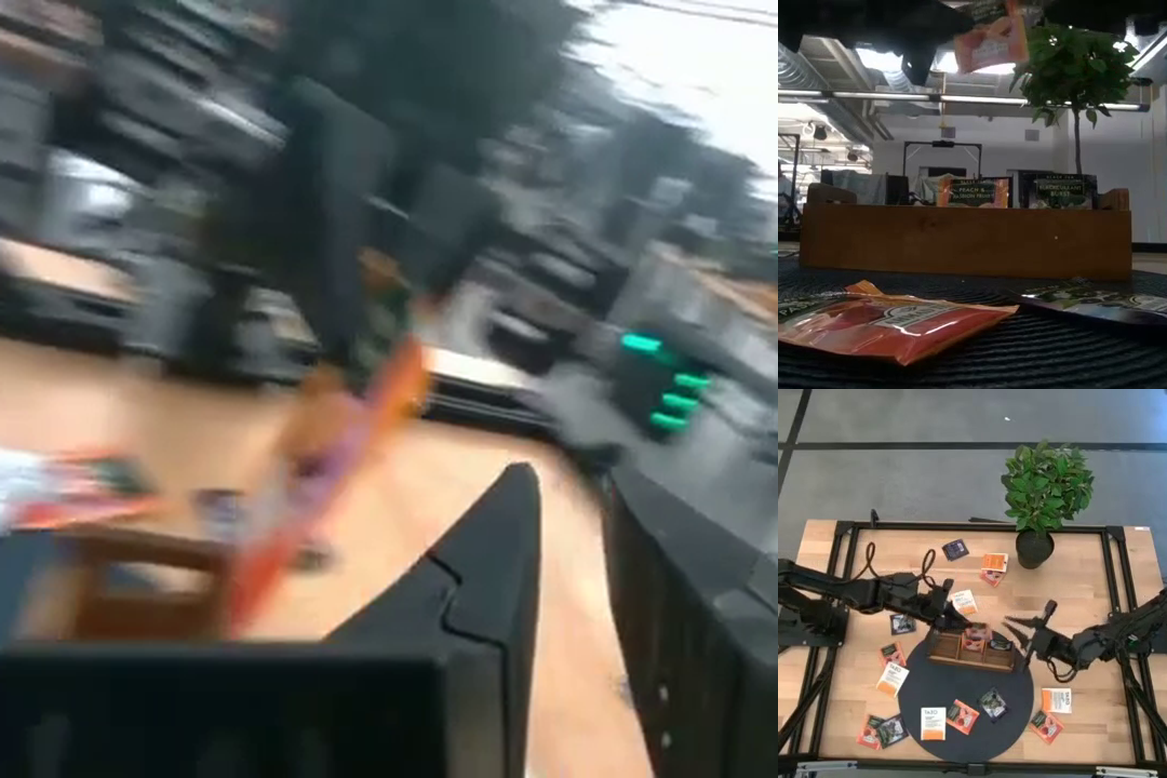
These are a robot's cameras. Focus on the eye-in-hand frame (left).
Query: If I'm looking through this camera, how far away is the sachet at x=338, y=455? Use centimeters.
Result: 14.8 centimeters
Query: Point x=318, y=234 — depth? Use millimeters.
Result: 195 millimeters
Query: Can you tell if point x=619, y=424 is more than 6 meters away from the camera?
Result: no
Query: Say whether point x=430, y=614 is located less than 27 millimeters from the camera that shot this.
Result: no
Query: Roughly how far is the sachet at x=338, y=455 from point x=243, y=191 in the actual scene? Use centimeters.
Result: 10.7 centimeters
